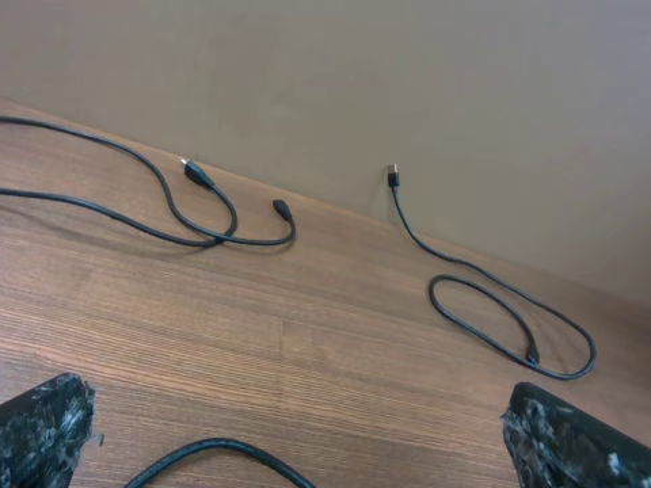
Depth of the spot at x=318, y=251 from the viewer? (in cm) 51.3 centimeters
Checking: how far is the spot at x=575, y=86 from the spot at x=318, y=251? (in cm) 41.0 centimeters
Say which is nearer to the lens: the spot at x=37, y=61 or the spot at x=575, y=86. The spot at x=37, y=61
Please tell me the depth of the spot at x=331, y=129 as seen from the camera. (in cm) 59.3 centimeters
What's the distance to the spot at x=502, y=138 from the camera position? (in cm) 62.1 centimeters
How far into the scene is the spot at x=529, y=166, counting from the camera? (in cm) 64.8 centimeters
